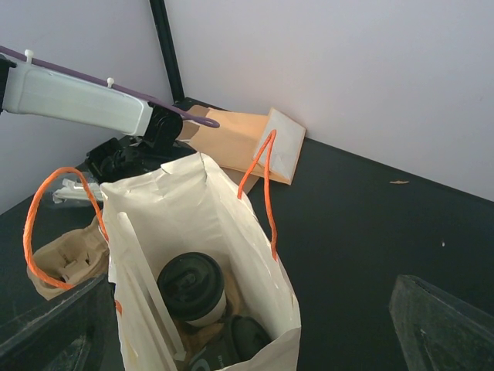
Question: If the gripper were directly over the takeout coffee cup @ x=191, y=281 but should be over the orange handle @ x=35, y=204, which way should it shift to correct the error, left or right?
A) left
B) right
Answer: A

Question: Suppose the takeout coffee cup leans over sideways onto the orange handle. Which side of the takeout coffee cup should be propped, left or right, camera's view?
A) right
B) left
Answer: B

